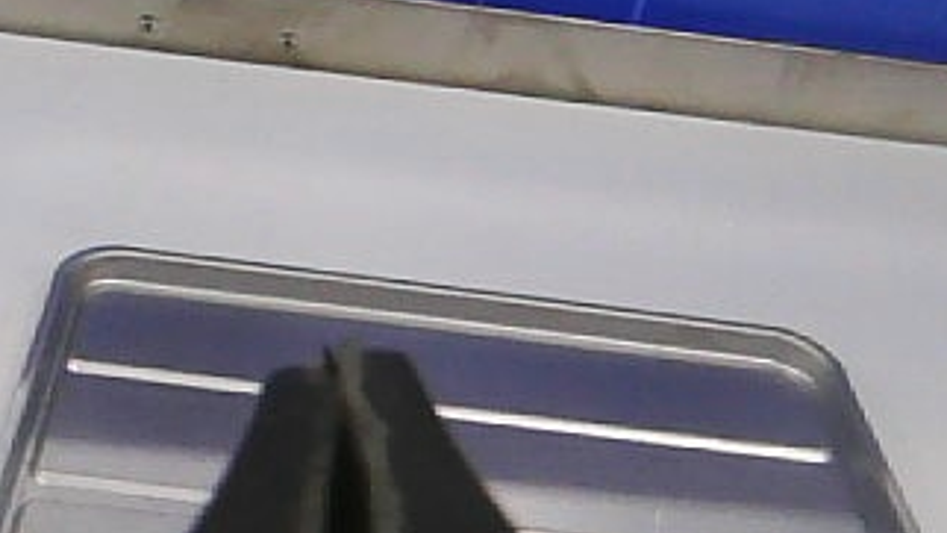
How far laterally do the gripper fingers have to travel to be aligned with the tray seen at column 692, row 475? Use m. right: 0.098 m
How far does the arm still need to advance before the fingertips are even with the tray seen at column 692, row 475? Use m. 0.235 m
